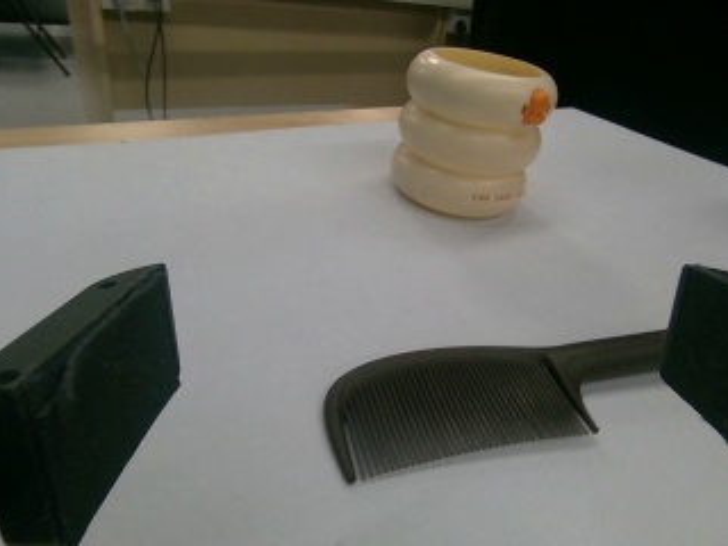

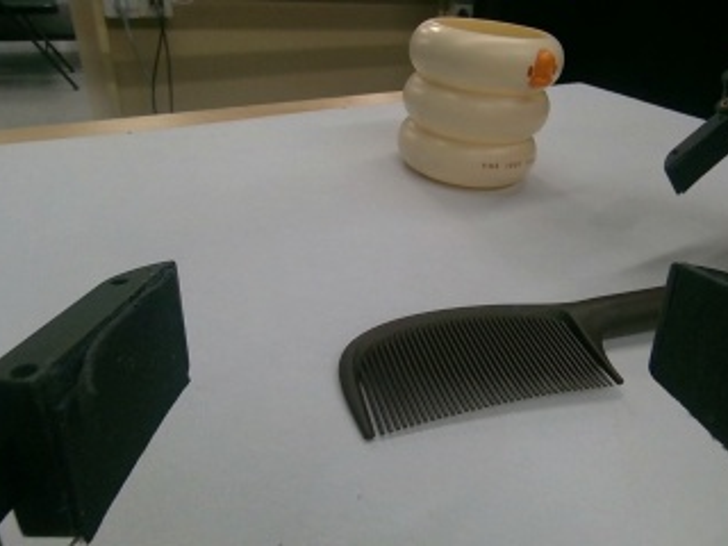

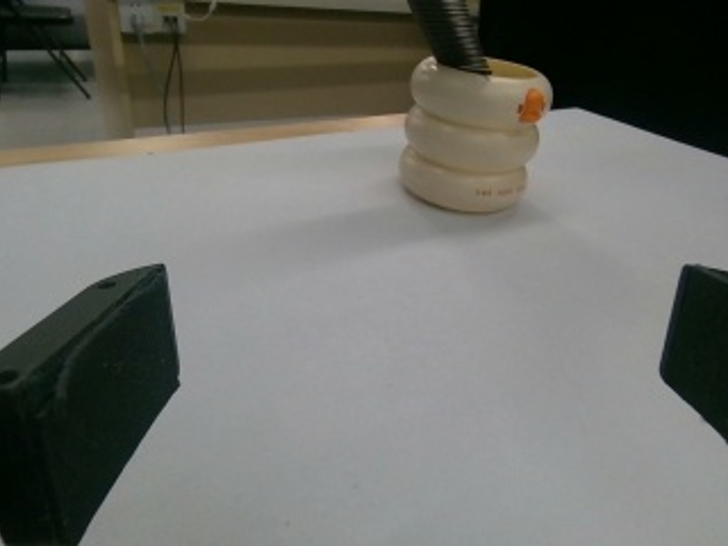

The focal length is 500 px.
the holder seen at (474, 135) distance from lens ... 13 inches
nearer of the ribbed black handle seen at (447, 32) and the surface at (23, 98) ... the ribbed black handle seen at (447, 32)
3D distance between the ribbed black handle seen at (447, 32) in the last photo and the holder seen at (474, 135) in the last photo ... 3 inches
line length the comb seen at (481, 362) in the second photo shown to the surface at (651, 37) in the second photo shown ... 51 inches
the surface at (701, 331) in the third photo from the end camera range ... 3 inches
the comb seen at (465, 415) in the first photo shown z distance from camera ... 8 inches
